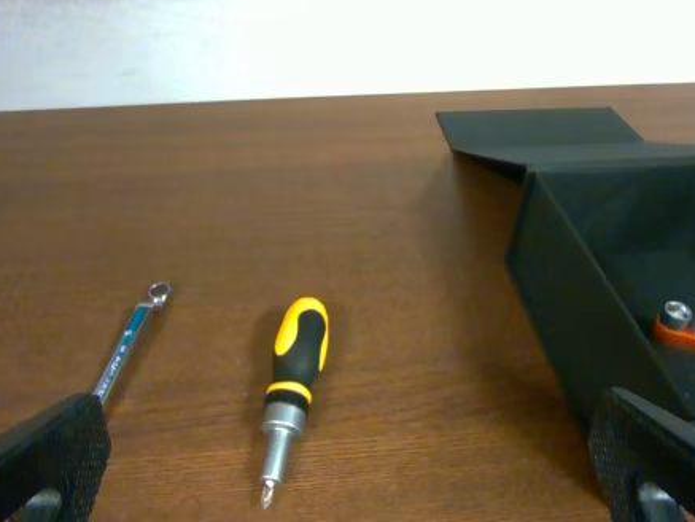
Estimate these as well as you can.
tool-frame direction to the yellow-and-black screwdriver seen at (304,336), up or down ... down
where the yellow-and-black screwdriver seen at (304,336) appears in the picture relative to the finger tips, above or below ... above
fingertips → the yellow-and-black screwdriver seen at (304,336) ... 198 mm
